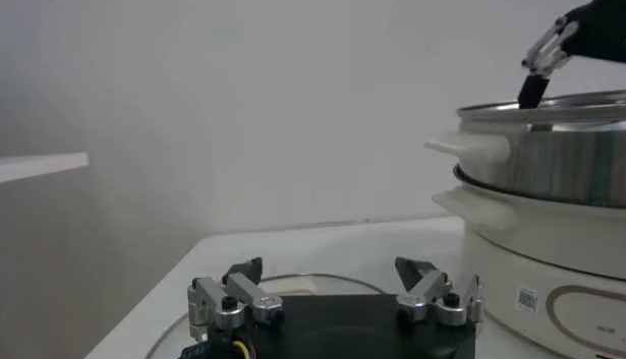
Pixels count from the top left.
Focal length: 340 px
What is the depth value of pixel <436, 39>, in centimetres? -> 61.2 cm from the camera.
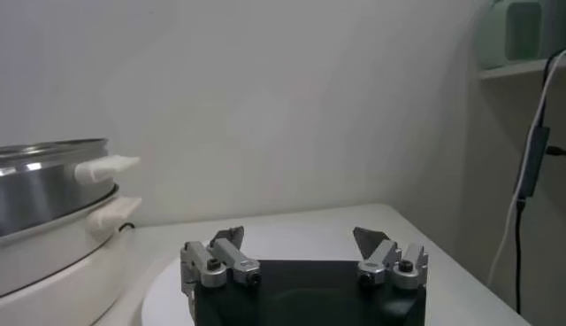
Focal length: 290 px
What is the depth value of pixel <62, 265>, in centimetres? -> 31.5 cm from the camera.
